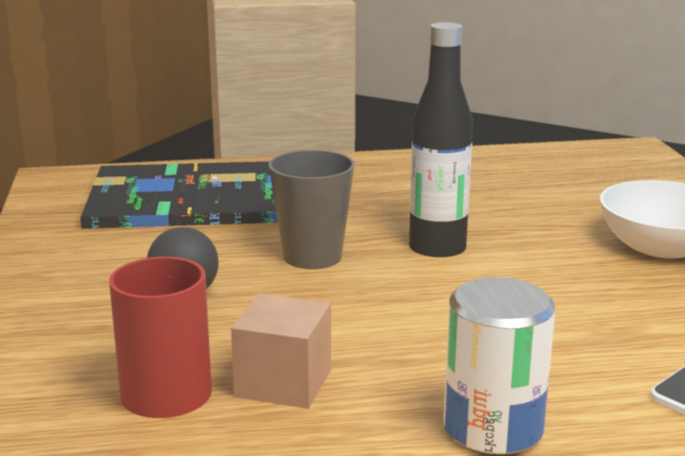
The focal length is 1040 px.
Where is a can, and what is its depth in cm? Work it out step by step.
Position in the image: (498, 365)
Opposite edges: (446, 363), (549, 368)
Apparent size = sqrt((549 - 446)^2 + (368 - 363)^2) = 103 px
Real size: about 7.2 cm
Distance = focal length * real size / apparent size = 1040 * 7.2 / 103 = 72.7 cm
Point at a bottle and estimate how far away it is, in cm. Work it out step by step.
Position in the image: (441, 152)
Opposite edges: (436, 256), (447, 22)
Apparent size = sqrt((447 - 436)^2 + (256 - 22)^2) = 234 px
Real size: about 23.5 cm
Distance = focal length * real size / apparent size = 1040 * 23.5 / 234 = 104.4 cm
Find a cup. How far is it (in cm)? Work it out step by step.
Position in the image: (312, 205)
Opposite edges: (311, 149), (311, 268)
Apparent size = 268 - 149 = 119 px
Real size: about 12.3 cm
Distance = focal length * real size / apparent size = 1040 * 12.3 / 119 = 107.5 cm
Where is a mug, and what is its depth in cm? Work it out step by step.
Position in the image: (161, 336)
Opposite edges: (155, 257), (168, 416)
Apparent size = sqrt((168 - 155)^2 + (416 - 257)^2) = 160 px
Real size: about 12.3 cm
Distance = focal length * real size / apparent size = 1040 * 12.3 / 160 = 80.0 cm
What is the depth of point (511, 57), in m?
4.55
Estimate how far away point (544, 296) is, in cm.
73.3
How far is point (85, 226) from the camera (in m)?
1.12
